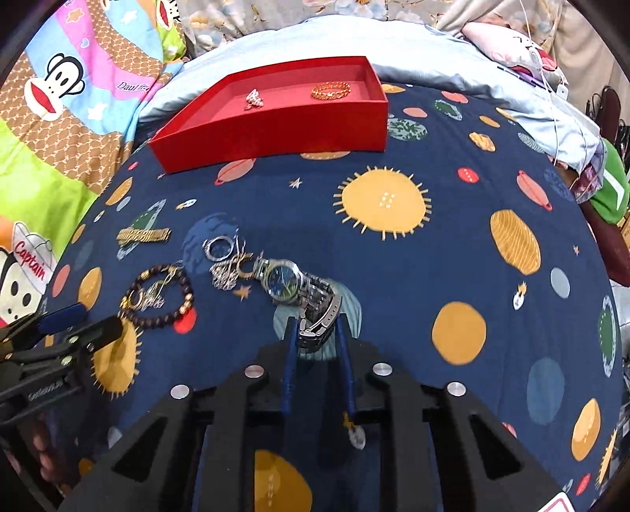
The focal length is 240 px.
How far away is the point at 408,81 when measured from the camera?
30.6 centimetres

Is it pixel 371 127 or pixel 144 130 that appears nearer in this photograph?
pixel 371 127

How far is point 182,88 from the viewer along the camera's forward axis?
0.373m

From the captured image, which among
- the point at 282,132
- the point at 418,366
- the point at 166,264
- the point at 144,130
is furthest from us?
the point at 144,130

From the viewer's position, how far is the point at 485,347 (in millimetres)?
107

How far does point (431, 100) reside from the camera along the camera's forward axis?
0.265 meters

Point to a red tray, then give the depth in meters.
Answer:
[275, 134], 0.189 meters

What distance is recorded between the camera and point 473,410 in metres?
0.052

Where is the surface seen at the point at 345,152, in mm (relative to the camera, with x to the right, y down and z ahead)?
(26, -101, 201)

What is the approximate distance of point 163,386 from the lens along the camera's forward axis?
118 millimetres

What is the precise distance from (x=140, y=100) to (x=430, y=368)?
2.391 feet

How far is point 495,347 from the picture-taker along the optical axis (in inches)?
4.14

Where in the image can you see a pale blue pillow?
(433,47)

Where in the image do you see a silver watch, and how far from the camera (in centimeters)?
[291, 283], 13.5 centimeters

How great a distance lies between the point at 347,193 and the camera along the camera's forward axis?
174mm

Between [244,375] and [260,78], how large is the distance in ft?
1.434

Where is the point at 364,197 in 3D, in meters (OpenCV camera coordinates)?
(0.035, -0.049, 0.170)

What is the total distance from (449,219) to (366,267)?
0.073 metres

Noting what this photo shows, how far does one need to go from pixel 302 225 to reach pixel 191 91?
43.3 cm

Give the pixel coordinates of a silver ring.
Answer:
(218, 248)

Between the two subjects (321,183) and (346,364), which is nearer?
(346,364)
